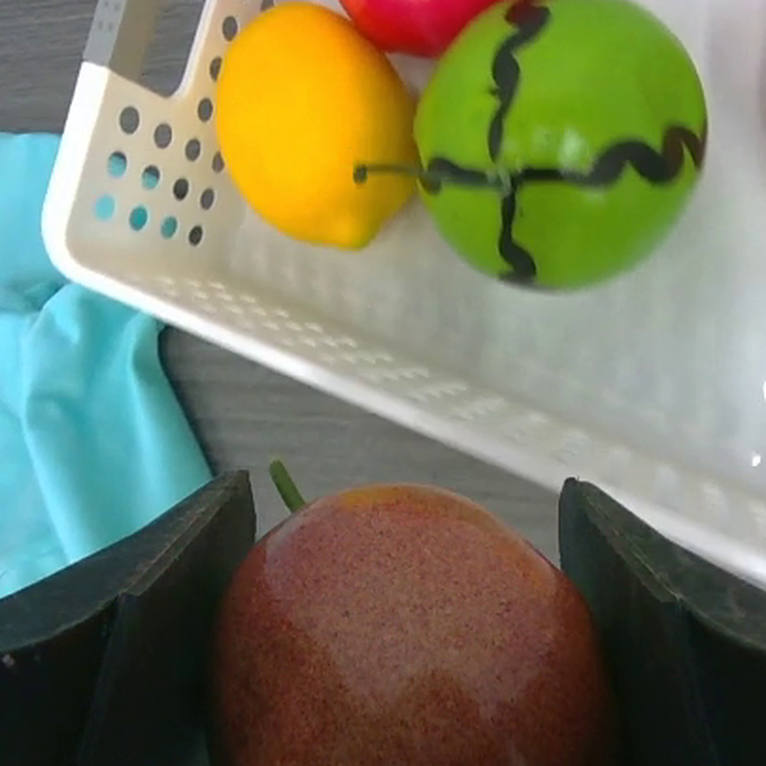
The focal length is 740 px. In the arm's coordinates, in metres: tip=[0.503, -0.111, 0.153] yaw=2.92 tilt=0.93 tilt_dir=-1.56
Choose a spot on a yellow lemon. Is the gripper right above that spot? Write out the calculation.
Yellow lemon: pixel (314, 104)
Where the gripper would land: (402, 492)
Gap right in the image ≈ -0.049 m
Gap up in the image ≈ 0.110 m
Image right, in the arm's axes = (cos(yaw), sin(yaw)) = (cos(2.92), sin(2.92)) = (-0.976, 0.220)
Image up, in the arm's axes = (-sin(yaw), cos(yaw)) = (-0.220, -0.976)
Move = gap right · image right + gap up · image up = -0.049 · (-0.976, 0.220) + 0.110 · (-0.220, -0.976) = (0.024, -0.118) m
Goal = tip + move = (0.503, -0.111) + (0.024, -0.118) = (0.527, -0.229) m
Length of the move = √(0.024² + (-0.118)²) = 0.120 m
Lined up (within 0.02 m)? 0.120 ≥ 0.02, so no
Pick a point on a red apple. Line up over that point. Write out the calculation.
Red apple: pixel (410, 0)
Where the gripper would land: (402, 492)
Gap right in the image ≈ -0.018 m
Gap up in the image ≈ 0.136 m
Image right, in the arm's axes = (cos(yaw), sin(yaw)) = (cos(2.92), sin(2.92)) = (-0.976, 0.220)
Image up, in the arm's axes = (-sin(yaw), cos(yaw)) = (-0.220, -0.976)
Move = gap right · image right + gap up · image up = -0.018 · (-0.976, 0.220) + 0.136 · (-0.220, -0.976) = (-0.012, -0.137) m
Goal = tip + move = (0.503, -0.111) + (-0.012, -0.137) = (0.491, -0.248) m
Length of the move = √((-0.012)² + (-0.137)²) = 0.138 m
Lined up already (within 0.02 m)? 0.138 ≥ 0.02, so no
